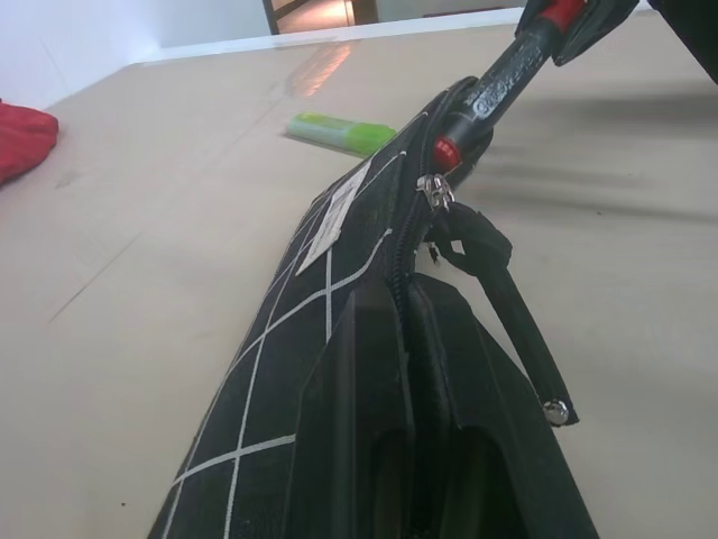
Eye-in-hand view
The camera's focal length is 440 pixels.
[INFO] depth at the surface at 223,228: 30 cm
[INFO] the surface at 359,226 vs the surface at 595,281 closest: The surface at 359,226
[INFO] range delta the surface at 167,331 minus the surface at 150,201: -12 cm
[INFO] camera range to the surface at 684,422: 15 cm
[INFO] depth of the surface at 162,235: 31 cm
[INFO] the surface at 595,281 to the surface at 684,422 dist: 7 cm
